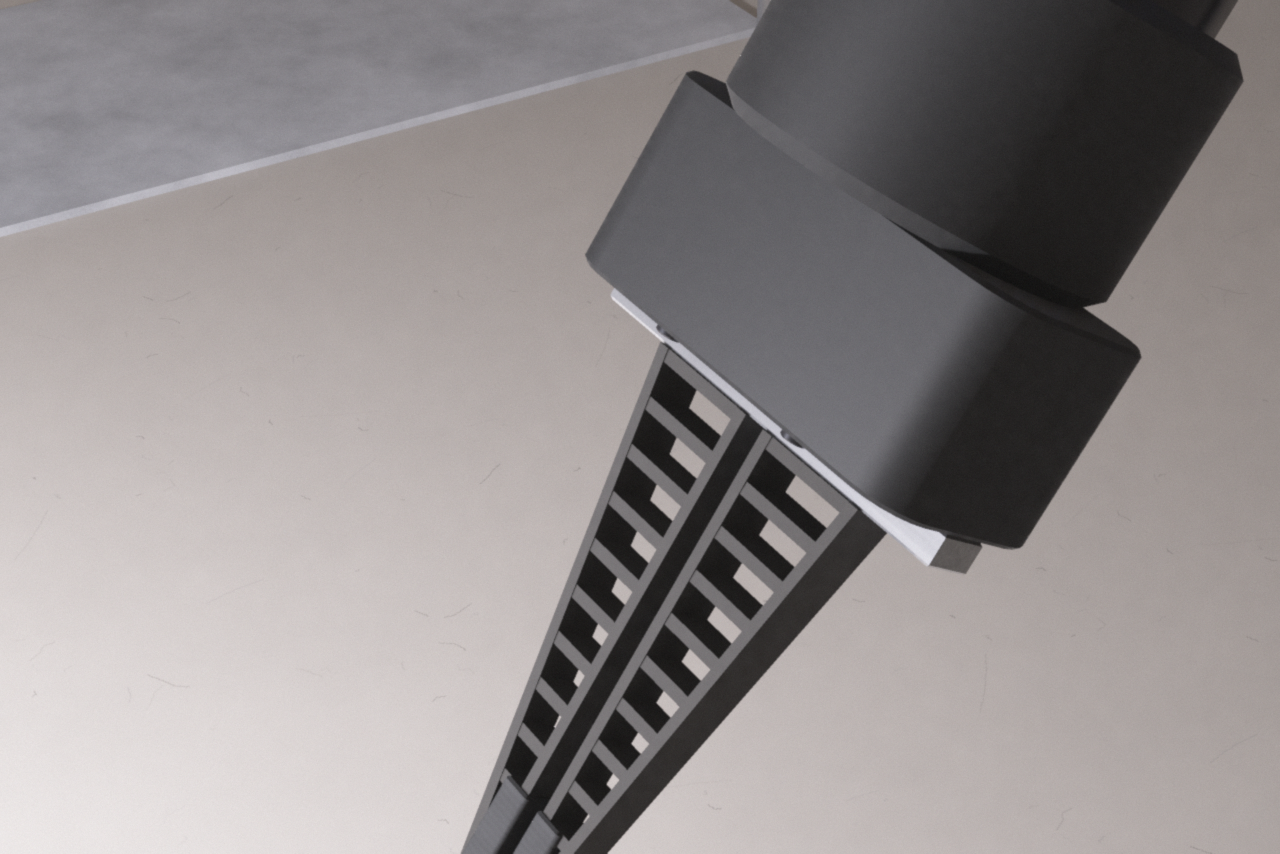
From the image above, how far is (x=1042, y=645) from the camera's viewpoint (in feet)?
3.218

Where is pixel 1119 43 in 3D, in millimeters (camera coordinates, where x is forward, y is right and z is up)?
(331, 69, 55)

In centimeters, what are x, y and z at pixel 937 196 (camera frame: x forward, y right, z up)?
(33.6, 4.3, 3.4)

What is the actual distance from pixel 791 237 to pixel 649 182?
34 mm

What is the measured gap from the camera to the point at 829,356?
35.0 cm

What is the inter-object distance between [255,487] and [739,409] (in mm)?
711

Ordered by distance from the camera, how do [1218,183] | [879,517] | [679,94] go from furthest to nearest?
[1218,183], [679,94], [879,517]

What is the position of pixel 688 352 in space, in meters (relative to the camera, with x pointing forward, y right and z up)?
(0.391, 0.008, 0.013)

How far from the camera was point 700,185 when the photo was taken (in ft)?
1.230

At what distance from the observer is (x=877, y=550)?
3.389 ft

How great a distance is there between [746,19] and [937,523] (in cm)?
116.7

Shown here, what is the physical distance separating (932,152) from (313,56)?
1.132 metres

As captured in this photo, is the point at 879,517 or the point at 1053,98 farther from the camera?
the point at 879,517

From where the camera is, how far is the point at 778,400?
0.355m

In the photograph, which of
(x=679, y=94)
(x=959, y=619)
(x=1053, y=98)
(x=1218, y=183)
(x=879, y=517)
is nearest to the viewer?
(x=1053, y=98)

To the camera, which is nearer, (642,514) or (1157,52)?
(1157,52)

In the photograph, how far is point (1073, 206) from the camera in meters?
0.340

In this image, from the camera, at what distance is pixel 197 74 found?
55.14 inches

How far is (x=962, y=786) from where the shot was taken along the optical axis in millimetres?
909

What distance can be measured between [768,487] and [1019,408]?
5.5 cm

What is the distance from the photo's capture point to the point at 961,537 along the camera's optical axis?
351 millimetres

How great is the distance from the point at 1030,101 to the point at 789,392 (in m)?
0.058

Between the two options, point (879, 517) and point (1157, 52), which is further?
point (879, 517)
